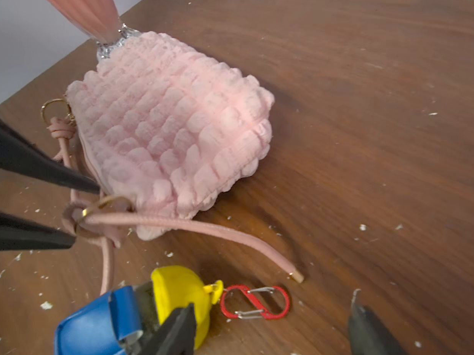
jaw tip to the pale-pink quilted bag seen at <171, 128> distance - 8.2 inches
the red clasp seen at <255, 308> distance from fingertips - 4.7 inches
